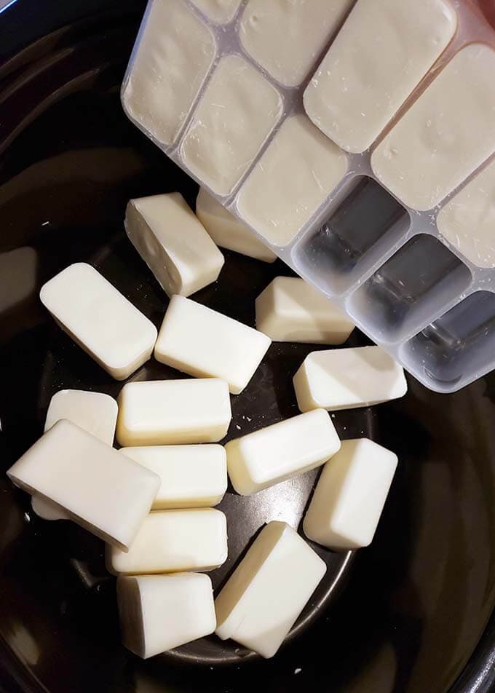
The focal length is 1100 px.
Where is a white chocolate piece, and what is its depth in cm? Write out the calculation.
Position in the image: (88, 482)
Edges: (30, 448), (145, 517)
Size in the image = √((145 − 30)² + (517 − 448)²) = 134 px
Actual size ≈ 4.6 cm
Distance = focal length × actual size ÷ size in the image = 1100 × 4.6 ÷ 134 = 37.8 cm
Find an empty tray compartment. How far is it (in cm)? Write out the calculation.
Position in the image: (408, 290)
Edges: (362, 323), (455, 256)
Size in the image = √((455 − 362)² + (323 − 256)²) = 115 px
Actual size ≈ 4.2 cm
Distance = focal length × actual size ÷ size in the image = 1100 × 4.2 ÷ 115 = 40.2 cm
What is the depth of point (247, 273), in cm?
47.1
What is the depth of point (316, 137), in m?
0.368
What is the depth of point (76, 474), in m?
0.380
